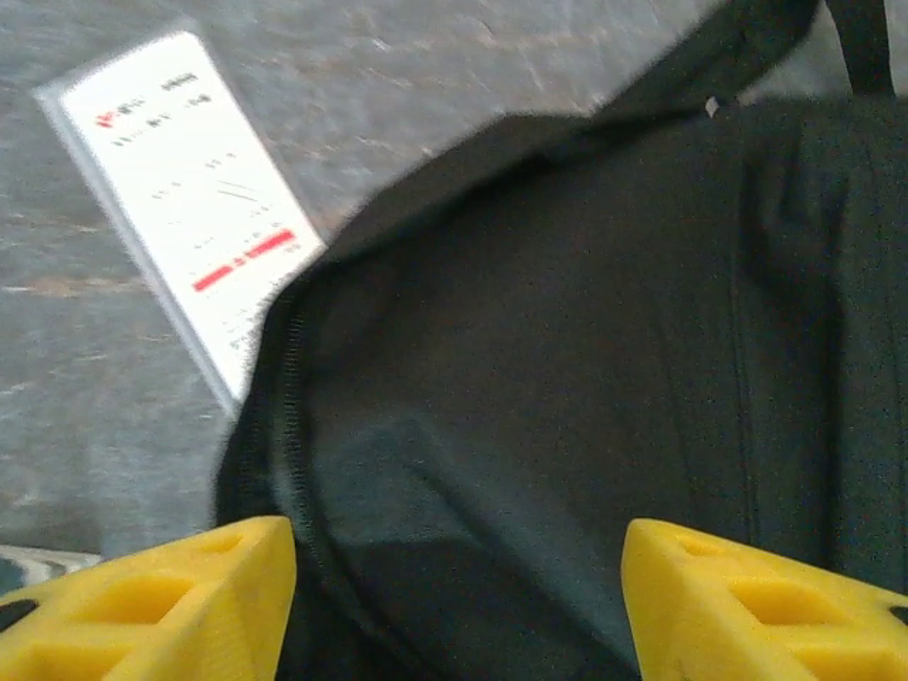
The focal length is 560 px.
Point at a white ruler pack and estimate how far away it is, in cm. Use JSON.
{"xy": [203, 209], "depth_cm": 27.2}
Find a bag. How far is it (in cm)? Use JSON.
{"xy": [616, 315], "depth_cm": 18.3}
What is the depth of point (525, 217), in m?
0.18
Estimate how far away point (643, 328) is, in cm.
18.5
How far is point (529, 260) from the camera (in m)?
0.18
